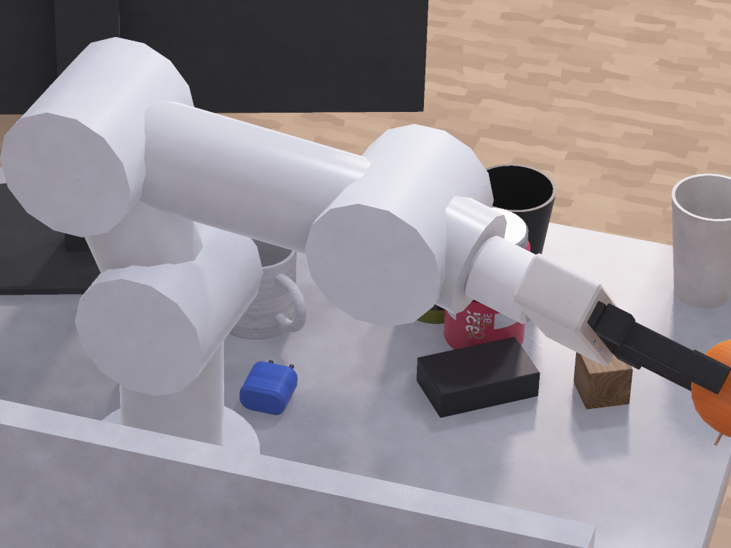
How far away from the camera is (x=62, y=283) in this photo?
8.494ft

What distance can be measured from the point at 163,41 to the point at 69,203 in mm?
386

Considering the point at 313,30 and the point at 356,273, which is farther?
the point at 313,30

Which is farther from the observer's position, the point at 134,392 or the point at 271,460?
the point at 134,392

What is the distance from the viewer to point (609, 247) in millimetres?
2673

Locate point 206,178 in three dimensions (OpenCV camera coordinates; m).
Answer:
(-0.120, -0.072, 2.167)

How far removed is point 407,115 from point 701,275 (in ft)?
4.79

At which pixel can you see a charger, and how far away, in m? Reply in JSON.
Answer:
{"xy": [268, 387], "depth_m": 2.447}

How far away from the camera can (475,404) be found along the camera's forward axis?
8.093 feet

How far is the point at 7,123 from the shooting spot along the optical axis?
3955 mm

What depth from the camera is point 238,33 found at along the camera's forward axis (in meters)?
2.53

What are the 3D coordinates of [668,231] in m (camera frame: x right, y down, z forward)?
(0.400, -0.056, 3.783)

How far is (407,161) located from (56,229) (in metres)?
0.28

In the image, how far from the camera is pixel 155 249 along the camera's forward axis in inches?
87.17

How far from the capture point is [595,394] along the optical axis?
2.47 meters

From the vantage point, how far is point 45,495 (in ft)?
5.31

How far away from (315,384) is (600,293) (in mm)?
474

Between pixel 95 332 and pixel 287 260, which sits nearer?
pixel 95 332

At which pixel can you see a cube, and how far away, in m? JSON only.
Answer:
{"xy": [602, 382], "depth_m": 2.462}
